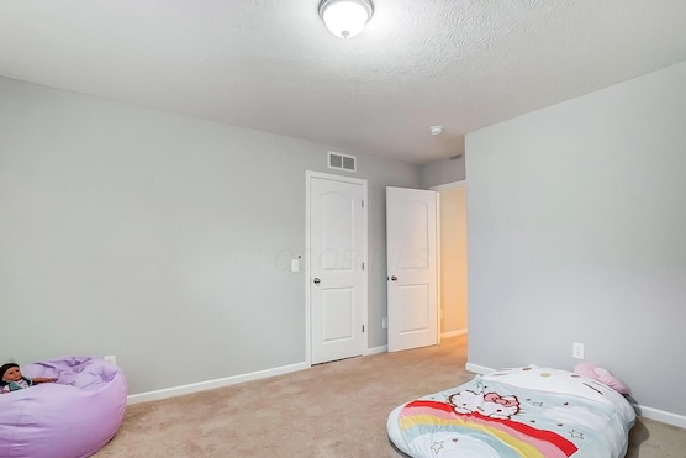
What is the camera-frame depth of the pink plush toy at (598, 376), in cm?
264.1
